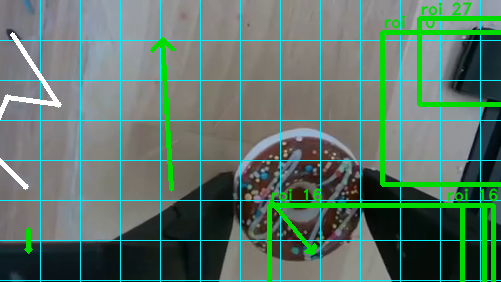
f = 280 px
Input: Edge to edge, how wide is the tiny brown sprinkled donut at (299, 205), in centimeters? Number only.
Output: 4.3
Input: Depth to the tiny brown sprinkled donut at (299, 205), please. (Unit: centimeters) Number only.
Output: 9.6
